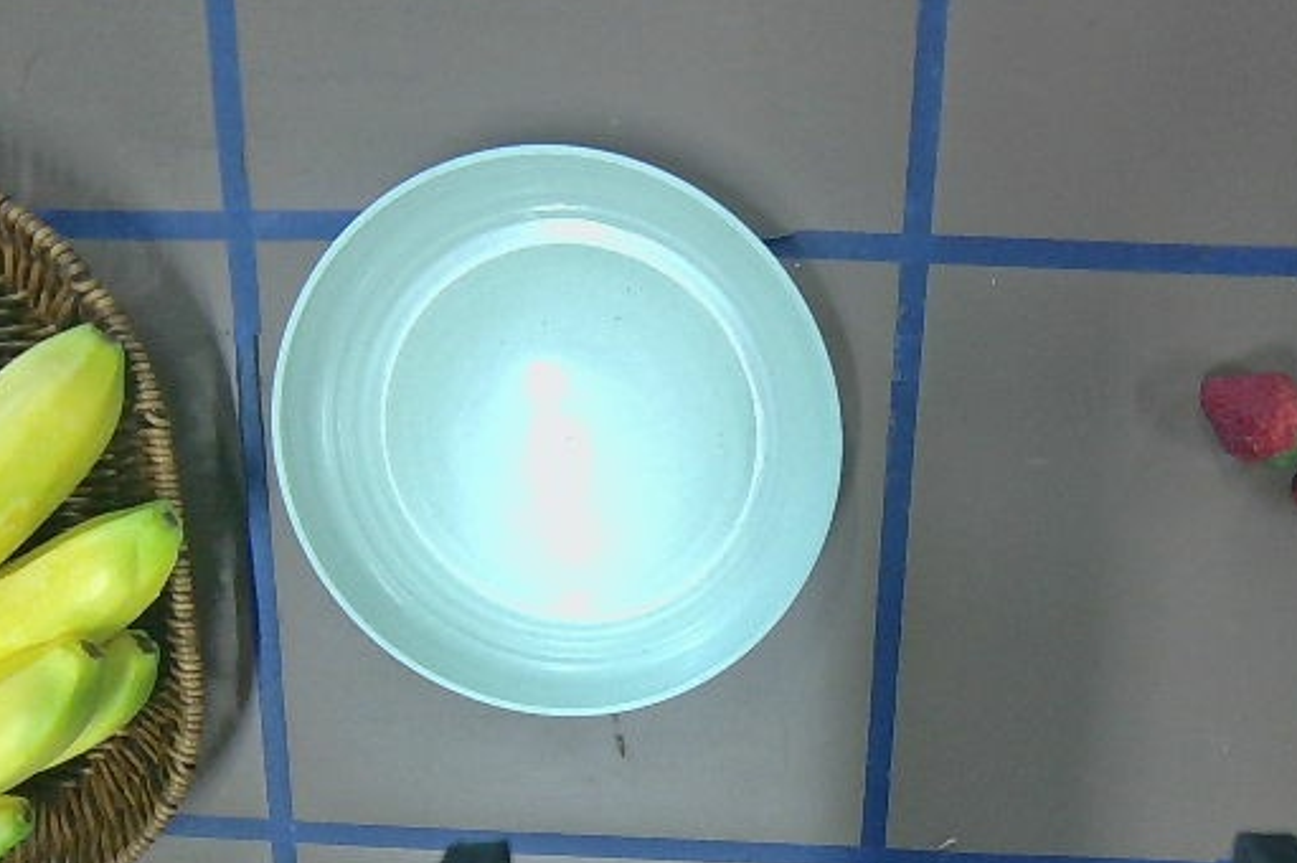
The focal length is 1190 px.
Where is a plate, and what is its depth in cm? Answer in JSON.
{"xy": [557, 425], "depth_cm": 42.6}
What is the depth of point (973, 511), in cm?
43.9
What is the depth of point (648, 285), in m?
0.412
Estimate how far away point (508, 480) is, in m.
0.432
